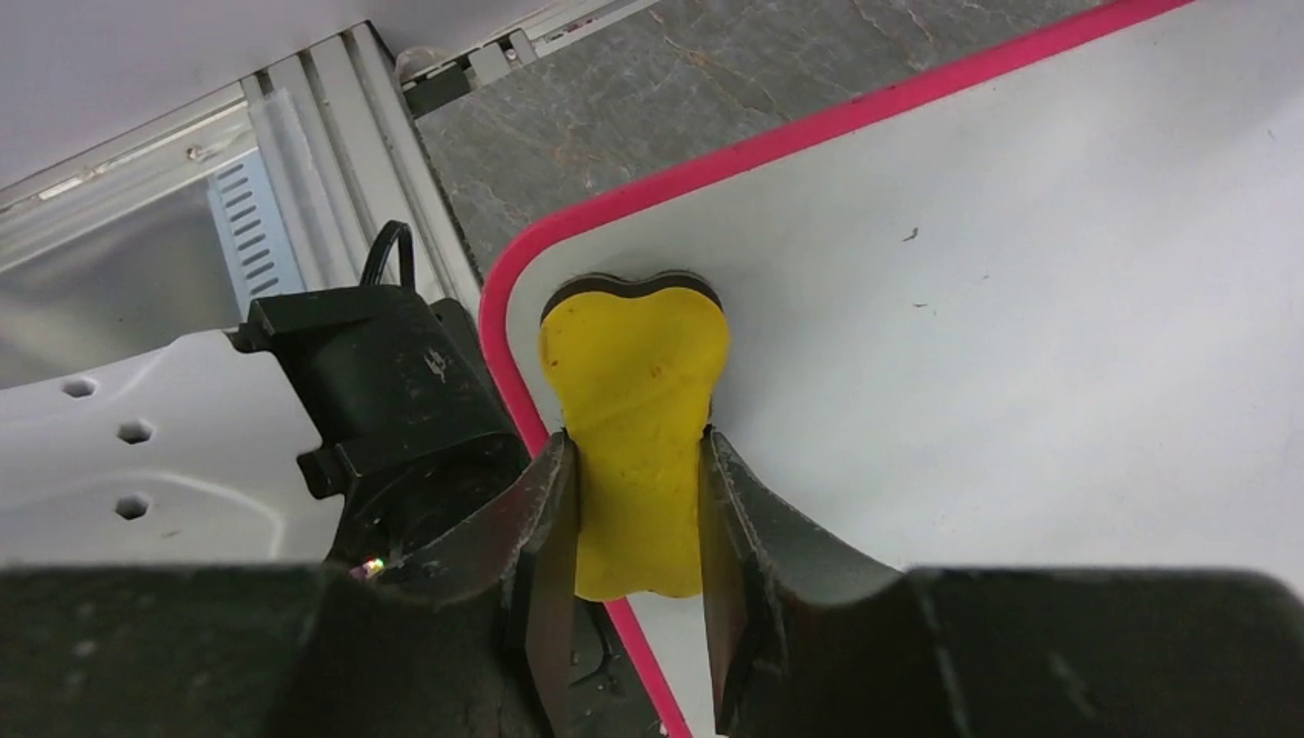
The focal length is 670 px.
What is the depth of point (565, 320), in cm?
13.1
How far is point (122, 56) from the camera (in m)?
0.38
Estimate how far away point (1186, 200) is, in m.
0.14
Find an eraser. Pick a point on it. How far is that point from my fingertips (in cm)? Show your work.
Where the fingertips would meet: pixel (641, 446), depth ~ 15.0 cm
Eraser: pixel (634, 386), depth ~ 13.4 cm
Forward = object depth - fingertip depth = 13.4 - 15.0 = -1.6 cm
Right of the fingertips ~ -0.1 cm
Down from the fingertips ~ -1.4 cm
Distance = sqrt(forward**2 + right**2 + down**2) = sqrt((-1.6)**2 + (-0.1)**2 + (-1.4)**2) = 2.1 cm
